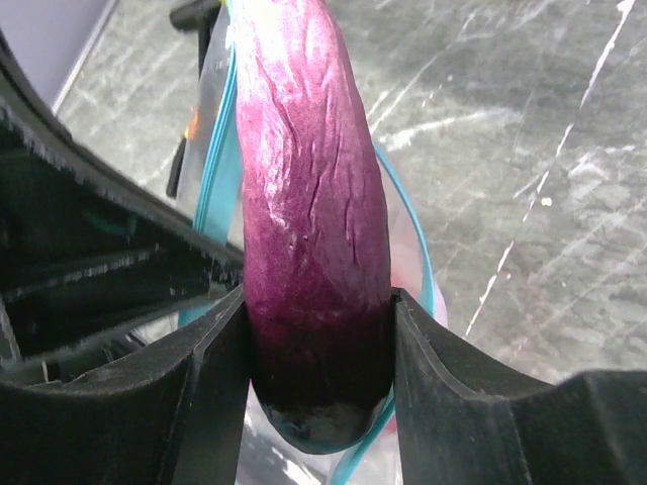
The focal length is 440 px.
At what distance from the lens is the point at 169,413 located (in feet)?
0.232

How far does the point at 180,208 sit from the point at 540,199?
31.4cm

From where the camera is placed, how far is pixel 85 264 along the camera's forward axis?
0.144 m

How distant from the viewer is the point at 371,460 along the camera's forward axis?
0.320 metres

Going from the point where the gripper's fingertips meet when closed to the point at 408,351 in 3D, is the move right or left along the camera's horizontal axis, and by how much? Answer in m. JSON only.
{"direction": "right", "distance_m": 0.019}

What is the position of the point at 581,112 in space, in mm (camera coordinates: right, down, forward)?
(190, -96, 313)

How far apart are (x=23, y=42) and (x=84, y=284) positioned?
1.674 feet

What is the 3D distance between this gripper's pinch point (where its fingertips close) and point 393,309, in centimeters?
3.2

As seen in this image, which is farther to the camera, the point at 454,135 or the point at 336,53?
the point at 454,135

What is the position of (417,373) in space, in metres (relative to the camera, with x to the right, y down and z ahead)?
(0.019, 0.027, 0.088)

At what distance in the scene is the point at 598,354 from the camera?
282 millimetres

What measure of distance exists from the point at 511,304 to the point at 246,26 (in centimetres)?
26.9

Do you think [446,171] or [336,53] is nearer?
[336,53]

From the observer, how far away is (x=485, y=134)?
1.100 feet

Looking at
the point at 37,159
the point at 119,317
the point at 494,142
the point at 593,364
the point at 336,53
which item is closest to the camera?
the point at 336,53

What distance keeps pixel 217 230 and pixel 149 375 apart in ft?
0.323

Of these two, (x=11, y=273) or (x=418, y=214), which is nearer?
(x=11, y=273)

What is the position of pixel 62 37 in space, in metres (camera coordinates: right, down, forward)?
(-0.317, -0.249, 0.538)

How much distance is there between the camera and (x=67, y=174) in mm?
130

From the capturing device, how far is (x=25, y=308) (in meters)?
0.135

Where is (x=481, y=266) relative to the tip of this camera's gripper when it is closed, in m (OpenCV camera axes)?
(0.117, -0.001, 0.169)

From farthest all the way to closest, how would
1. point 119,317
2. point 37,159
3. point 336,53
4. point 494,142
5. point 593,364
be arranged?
point 494,142
point 593,364
point 119,317
point 37,159
point 336,53

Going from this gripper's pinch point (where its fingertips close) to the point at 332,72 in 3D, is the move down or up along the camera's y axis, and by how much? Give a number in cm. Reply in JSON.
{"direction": "up", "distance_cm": 5.9}

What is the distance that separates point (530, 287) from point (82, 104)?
50.0 cm

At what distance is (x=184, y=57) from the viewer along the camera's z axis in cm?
46.1

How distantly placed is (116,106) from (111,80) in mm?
36

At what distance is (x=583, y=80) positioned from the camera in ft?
1.040
